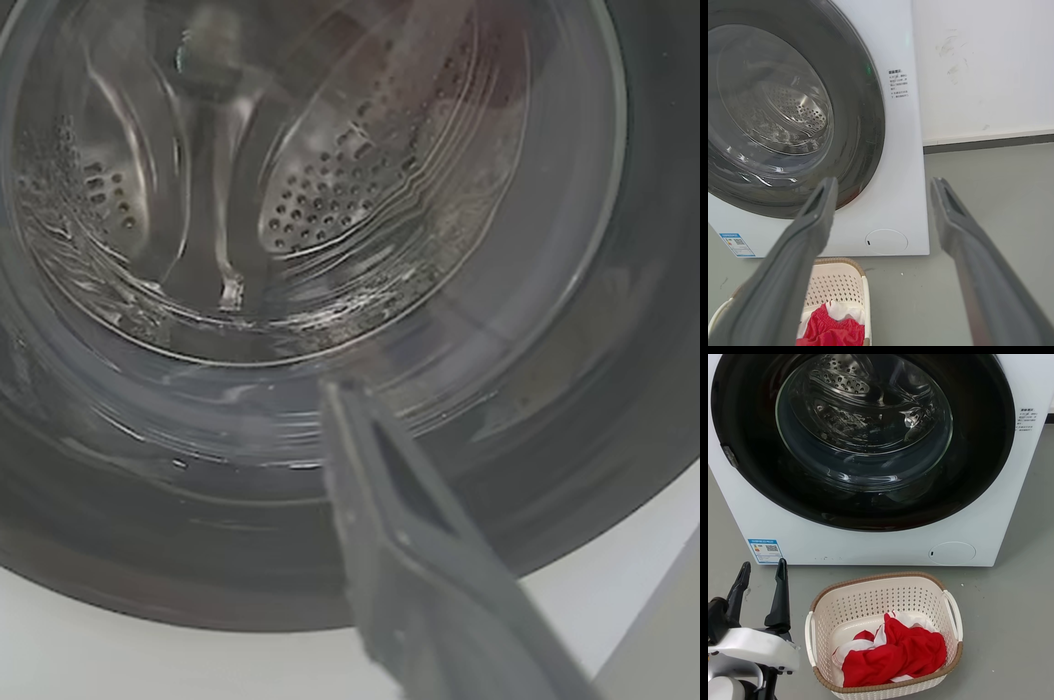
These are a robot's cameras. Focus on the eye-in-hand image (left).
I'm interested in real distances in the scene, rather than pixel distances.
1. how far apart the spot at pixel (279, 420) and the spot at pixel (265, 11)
about 22.0cm
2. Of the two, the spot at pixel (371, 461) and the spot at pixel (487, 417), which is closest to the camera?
the spot at pixel (371, 461)
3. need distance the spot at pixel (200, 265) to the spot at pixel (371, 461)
about 41.3cm
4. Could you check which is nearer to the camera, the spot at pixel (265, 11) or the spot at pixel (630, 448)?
the spot at pixel (265, 11)
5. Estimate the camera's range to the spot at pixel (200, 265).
about 49.4cm
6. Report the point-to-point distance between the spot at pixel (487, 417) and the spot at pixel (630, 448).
about 7.1cm
